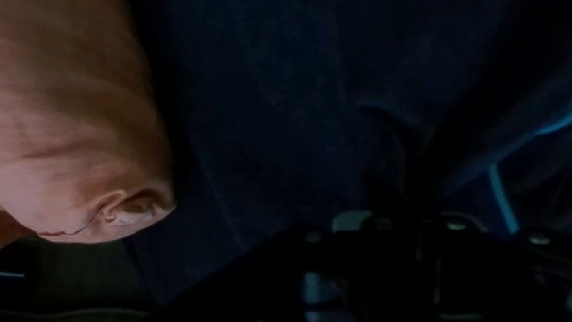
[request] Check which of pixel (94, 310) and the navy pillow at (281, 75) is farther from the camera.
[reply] Pixel (94, 310)
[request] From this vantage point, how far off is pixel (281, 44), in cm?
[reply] 20.6 centimetres
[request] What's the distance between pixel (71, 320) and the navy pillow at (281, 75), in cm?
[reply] 38.3 centimetres
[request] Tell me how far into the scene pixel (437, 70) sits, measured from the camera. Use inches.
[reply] 7.1 inches
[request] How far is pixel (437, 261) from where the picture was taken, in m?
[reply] 0.120 metres
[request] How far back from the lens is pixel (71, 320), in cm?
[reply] 47.7 centimetres
